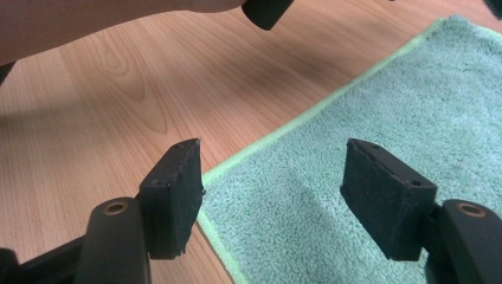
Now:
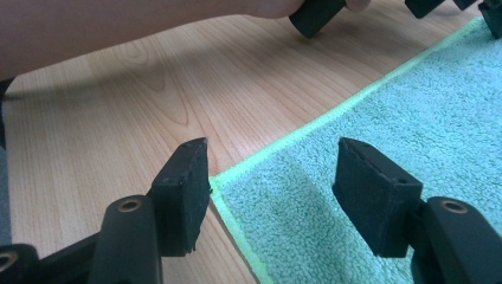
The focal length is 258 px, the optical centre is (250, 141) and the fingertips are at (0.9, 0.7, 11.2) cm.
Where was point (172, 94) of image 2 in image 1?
[151, 103]
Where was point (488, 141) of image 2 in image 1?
[443, 139]
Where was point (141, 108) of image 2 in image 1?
[121, 117]
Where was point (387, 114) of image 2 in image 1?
[353, 116]
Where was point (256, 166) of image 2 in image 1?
[229, 171]
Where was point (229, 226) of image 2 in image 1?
[204, 228]
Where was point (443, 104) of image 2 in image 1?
[404, 105]
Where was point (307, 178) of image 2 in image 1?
[277, 179]
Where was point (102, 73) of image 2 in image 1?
[82, 83]
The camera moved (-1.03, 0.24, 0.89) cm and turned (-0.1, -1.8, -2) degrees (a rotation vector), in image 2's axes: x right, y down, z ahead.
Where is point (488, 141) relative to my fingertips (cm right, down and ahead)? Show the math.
Same point in image 1: (443, 139)
Lens distortion: small
Without the rotation = (443, 139) rotated by (0.1, 1.8, 2) degrees = (456, 146)
Shift in x = 456 - 488 = -32 px
Pixels from centre = 456 - 250 = 206 px
Depth = (focal length · move right - pixels from centre · move ahead) / shift = (258 · (-1.03) - 206 · 0.89) / (-32) = (-265.74 - 183.34) / (-32) = -449.08 / (-32) = 14.0 cm
Right of the camera = (x - centre x) · depth / focal length = (488 - 250) · 14.0 / 258 = 12.9 cm
Down from the camera = (y - centre y) · depth / focal length = (141 - 141) · 14.0 / 258 = 0.0 cm
From the fingertips = (right, down, depth) - fingertips = (12.9, 0.0, 14.0) - (0.9, 0.7, 11.2) = (12.0, -0.7, 2.8) cm
Between the fingers? no
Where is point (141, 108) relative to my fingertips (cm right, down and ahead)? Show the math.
Same point in image 1: (121, 117)
Lens distortion: small
Without the rotation = (121, 117) rotated by (0.1, 1.8, 2) degrees = (132, 113)
Shift in x = 132 - 141 = -9 px, too small to triangulate
Depth ≈ 17.0 cm
Right of the camera = (x - centre x) · depth / focal length = (141 - 250) · 17.0 / 258 = -7.2 cm
Down from the camera = (y - centre y) · depth / focal length = (108 - 141) · 17.0 / 258 = -2.2 cm
From the fingertips = (right, down, depth) - fingertips = (-7.2, -2.2, 17.0) - (0.9, 0.7, 11.2) = (-8.1, -2.9, 5.8) cm
Between the fingers? no
